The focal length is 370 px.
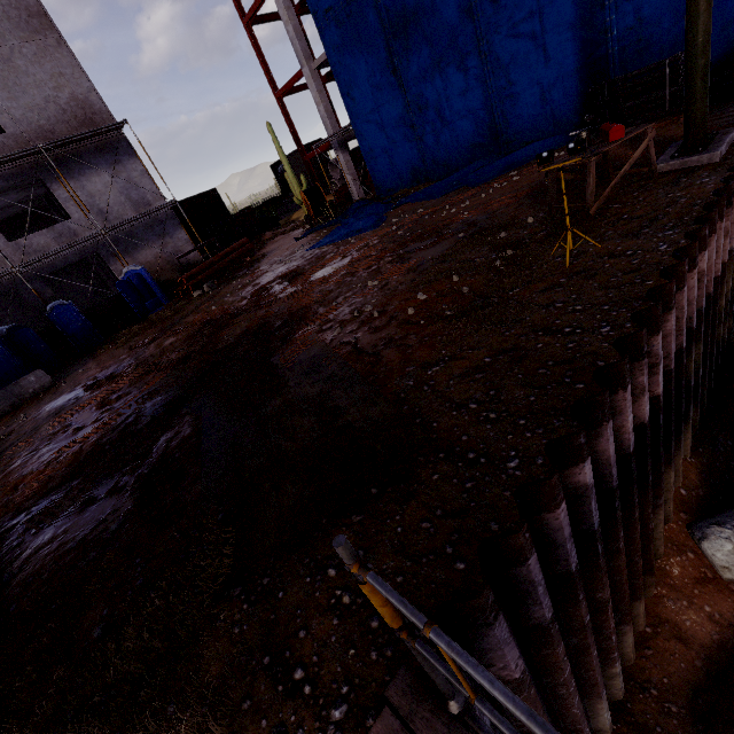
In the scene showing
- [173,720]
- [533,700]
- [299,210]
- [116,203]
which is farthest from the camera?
[299,210]

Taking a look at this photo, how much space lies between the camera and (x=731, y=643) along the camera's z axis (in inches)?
215

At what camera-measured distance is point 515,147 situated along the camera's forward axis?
14.8m

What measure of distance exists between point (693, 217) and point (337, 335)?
5.55 m

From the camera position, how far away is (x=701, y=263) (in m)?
4.97

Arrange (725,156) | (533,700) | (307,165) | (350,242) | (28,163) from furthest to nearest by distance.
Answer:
(307,165) → (28,163) → (350,242) → (725,156) → (533,700)

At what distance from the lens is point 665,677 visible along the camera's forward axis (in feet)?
17.9

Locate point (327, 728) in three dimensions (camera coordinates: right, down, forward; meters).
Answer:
(-0.22, 2.00, 2.03)

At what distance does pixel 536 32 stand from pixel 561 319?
13.7m

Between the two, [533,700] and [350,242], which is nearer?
[533,700]

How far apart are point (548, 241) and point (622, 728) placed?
24.7 feet

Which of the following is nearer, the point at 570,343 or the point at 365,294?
the point at 570,343

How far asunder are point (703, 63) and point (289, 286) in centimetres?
1048

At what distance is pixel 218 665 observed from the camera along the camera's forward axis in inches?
100

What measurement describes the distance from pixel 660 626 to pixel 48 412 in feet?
48.4

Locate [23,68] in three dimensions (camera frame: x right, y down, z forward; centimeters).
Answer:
(-1590, -1383, 1698)

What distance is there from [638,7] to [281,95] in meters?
21.3

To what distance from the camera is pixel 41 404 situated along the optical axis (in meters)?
11.7

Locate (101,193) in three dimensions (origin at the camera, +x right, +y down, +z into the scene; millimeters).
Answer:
(-14028, -9180, 19391)

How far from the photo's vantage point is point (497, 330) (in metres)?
4.63

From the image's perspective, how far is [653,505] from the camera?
5.38 metres

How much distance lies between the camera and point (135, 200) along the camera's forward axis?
2038 centimetres

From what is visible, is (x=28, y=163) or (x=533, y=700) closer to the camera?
(x=533, y=700)
